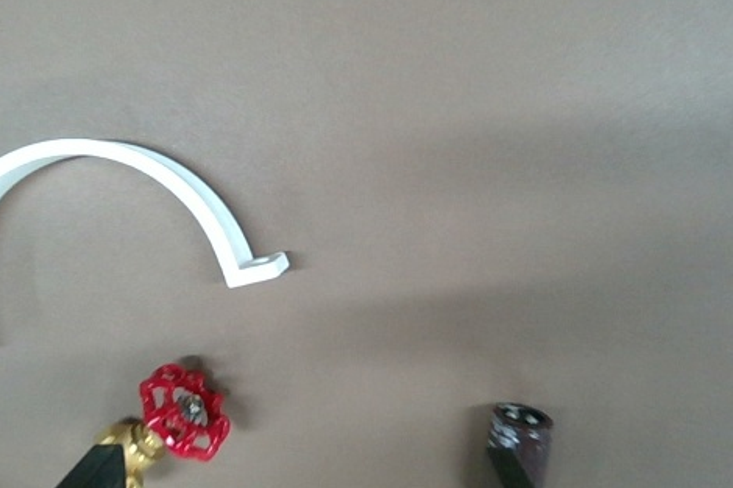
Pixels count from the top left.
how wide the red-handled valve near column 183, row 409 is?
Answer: 4.8 cm
